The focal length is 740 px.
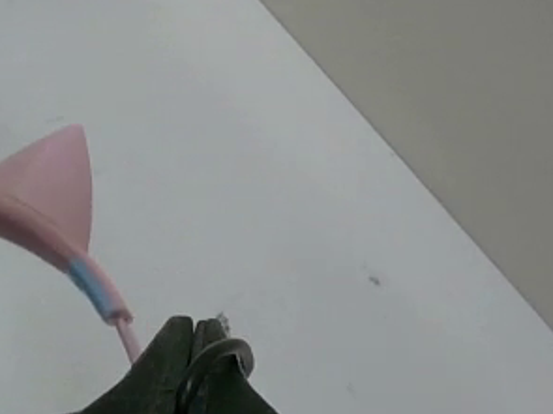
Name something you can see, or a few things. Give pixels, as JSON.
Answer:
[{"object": "black cord", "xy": [237, 354]}]

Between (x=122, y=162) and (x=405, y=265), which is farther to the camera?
(x=405, y=265)

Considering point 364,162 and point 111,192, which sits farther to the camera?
point 364,162

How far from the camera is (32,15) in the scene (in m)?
0.705

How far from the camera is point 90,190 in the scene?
281 millimetres

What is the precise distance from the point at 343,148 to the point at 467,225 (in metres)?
0.150

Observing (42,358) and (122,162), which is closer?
(42,358)

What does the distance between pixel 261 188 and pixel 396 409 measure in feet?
0.764

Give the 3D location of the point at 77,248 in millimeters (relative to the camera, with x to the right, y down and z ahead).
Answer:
(-73, 15, 265)

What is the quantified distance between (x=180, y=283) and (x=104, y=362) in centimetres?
9.8

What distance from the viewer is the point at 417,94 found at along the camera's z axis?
76.6 centimetres

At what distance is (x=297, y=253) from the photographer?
0.664 metres

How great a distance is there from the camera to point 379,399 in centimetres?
60.9

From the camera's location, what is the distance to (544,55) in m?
0.661

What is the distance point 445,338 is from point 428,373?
0.047m

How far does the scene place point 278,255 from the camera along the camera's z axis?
25.77 inches

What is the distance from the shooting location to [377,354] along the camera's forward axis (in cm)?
63.5

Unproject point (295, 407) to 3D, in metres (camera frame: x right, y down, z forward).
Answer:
(0.014, 0.157, 0.570)
